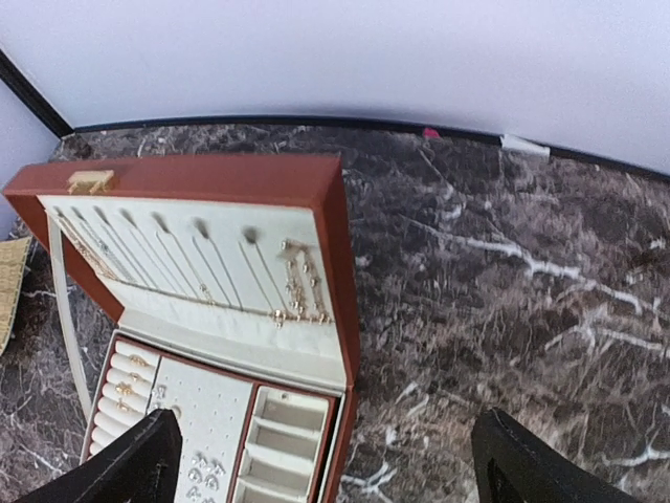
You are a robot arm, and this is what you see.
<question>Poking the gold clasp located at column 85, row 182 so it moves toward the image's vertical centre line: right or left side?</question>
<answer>left</answer>
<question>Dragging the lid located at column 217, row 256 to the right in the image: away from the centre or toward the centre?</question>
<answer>toward the centre</answer>
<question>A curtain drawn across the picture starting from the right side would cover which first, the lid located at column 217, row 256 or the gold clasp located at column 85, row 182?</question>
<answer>the lid</answer>
